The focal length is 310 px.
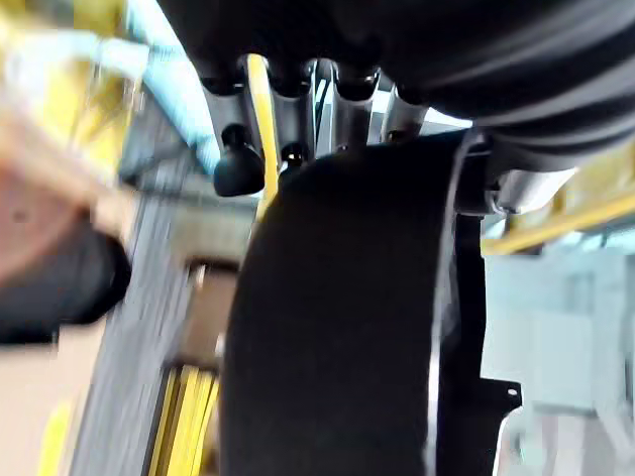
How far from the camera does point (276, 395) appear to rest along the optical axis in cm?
6.5

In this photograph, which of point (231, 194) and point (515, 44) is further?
point (231, 194)

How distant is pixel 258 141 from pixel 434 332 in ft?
0.288

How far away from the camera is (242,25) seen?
7.4cm

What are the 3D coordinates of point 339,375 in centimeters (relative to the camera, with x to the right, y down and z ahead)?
(0.5, 2.8, 6.1)

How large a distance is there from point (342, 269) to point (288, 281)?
12 millimetres

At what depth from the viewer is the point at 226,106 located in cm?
10.2

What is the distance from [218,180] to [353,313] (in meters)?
0.072

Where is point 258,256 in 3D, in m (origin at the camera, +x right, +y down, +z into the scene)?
(-0.014, 0.005, 0.074)

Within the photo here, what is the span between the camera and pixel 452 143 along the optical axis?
0.065 m

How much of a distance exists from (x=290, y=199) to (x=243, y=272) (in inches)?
0.84

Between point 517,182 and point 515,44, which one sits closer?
point 515,44

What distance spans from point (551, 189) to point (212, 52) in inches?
3.84

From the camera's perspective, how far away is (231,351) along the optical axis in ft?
0.234

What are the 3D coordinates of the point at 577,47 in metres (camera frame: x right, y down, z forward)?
(0.041, -0.030, 0.050)

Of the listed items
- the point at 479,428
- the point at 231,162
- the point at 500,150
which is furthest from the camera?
the point at 479,428

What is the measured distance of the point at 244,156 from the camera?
0.356 feet

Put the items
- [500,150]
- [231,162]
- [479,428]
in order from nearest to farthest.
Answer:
[500,150] < [231,162] < [479,428]

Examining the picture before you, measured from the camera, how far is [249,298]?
0.071m

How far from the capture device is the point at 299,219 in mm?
70

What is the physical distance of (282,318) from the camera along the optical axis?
0.214 ft
